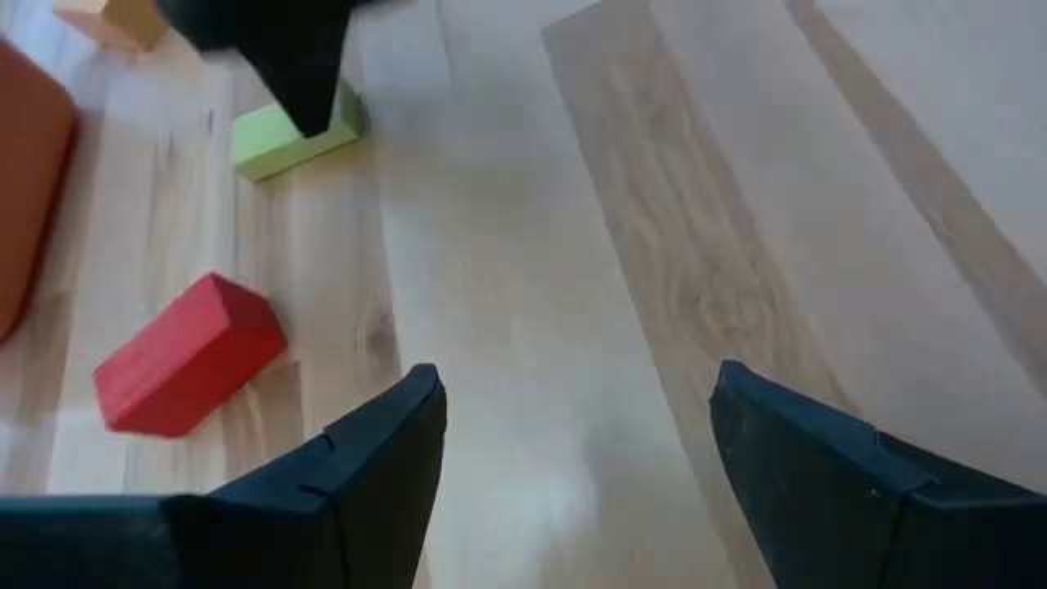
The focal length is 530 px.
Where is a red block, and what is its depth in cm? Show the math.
Position in the image: (213, 341)
Edge pixels: (151, 322), (221, 402)
Apparent size = sqrt((221 - 151)^2 + (402 - 322)^2) = 106 px
True size: about 4.1 cm
Depth = focal length * true size / apparent size = 530 * 4.1 / 106 = 20.5 cm
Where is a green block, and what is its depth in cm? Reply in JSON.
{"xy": [270, 146], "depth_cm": 24.2}
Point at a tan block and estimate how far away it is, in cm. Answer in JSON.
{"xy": [121, 23], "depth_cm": 31.7}
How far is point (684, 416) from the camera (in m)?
0.163
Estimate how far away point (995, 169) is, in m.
0.160
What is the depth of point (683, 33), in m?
0.210
